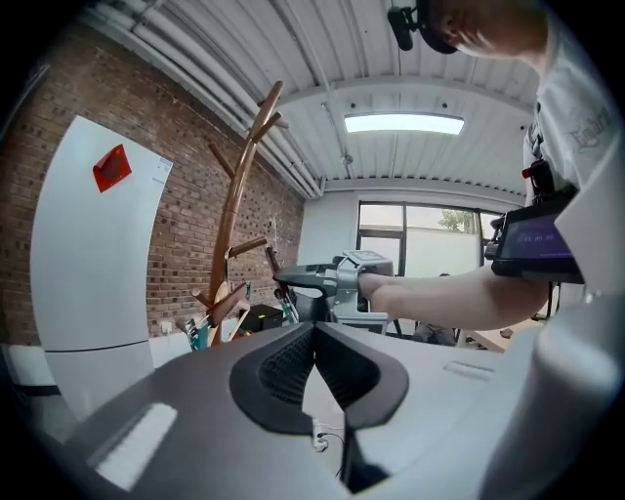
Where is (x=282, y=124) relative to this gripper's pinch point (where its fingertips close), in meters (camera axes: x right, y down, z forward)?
(-0.100, -0.445, 0.263)

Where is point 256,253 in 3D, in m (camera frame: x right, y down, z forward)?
(-0.749, 0.044, 1.909)

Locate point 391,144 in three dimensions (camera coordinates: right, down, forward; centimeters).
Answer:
(111.0, -149.8, 166.8)

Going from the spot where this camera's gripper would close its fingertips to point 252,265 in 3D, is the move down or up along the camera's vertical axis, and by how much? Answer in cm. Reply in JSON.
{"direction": "down", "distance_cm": 14.4}

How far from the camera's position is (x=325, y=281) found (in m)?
0.21

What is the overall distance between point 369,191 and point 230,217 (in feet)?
9.78

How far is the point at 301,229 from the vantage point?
10.224 ft

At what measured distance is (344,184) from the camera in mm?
2804

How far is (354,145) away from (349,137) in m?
0.18

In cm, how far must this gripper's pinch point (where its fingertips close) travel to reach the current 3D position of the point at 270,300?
240.6

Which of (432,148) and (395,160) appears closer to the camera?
(432,148)

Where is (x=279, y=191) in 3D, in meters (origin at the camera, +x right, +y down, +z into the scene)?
(-0.529, -0.952, 2.285)

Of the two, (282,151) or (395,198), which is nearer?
(282,151)

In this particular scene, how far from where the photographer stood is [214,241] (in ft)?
4.33

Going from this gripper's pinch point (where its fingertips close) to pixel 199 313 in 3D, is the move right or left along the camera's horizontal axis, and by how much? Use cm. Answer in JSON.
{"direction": "left", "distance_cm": 111.0}

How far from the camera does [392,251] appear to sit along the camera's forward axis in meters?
2.68

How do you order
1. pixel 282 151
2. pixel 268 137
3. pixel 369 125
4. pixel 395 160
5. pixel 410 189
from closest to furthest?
pixel 369 125, pixel 268 137, pixel 282 151, pixel 395 160, pixel 410 189

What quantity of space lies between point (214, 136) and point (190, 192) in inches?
25.83

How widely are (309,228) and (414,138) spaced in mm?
2418

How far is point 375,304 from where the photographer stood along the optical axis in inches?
6.75

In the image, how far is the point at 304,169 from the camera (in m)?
2.05

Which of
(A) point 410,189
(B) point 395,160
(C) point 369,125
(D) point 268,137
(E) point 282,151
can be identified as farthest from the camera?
(A) point 410,189

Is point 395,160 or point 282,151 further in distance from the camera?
point 395,160

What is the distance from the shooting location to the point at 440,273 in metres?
2.26

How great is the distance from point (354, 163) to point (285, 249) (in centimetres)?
193.2

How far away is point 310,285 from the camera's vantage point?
20.9 centimetres

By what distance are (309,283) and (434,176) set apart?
3.21m
